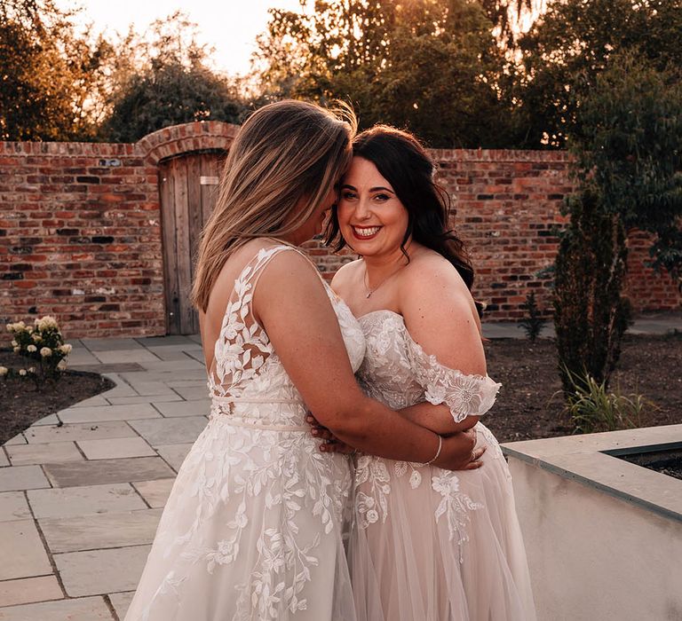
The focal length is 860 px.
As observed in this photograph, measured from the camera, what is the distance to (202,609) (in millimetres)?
1829

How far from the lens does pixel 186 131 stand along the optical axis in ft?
33.3

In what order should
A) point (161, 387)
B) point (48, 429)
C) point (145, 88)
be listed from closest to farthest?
1. point (48, 429)
2. point (161, 387)
3. point (145, 88)

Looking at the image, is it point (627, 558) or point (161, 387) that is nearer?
point (627, 558)

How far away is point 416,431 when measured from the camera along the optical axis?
6.45 feet

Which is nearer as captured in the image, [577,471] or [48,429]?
[577,471]

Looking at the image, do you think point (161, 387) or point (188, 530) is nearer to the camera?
point (188, 530)

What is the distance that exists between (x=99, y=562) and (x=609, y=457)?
2.14 metres

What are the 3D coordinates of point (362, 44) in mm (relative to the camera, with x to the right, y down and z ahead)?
(467, -5704, 18406)

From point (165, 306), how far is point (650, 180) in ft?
19.0

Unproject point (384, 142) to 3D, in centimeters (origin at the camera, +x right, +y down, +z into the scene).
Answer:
(11, -42, 215)

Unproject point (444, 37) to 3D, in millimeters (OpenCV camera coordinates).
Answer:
(2036, -5374, 16891)

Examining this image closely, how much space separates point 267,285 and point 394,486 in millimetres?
661

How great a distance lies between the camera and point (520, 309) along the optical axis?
11492 mm

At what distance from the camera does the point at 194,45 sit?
16859mm

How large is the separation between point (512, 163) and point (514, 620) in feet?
31.6

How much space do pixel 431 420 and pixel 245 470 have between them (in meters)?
0.46

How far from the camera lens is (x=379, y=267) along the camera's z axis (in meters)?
2.33

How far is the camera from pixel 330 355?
1.77 meters

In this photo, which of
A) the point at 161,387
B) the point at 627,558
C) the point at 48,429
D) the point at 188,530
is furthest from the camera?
the point at 161,387

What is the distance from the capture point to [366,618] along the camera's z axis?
2033 millimetres

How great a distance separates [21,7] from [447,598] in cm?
1650

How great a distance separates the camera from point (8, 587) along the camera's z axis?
3.36m
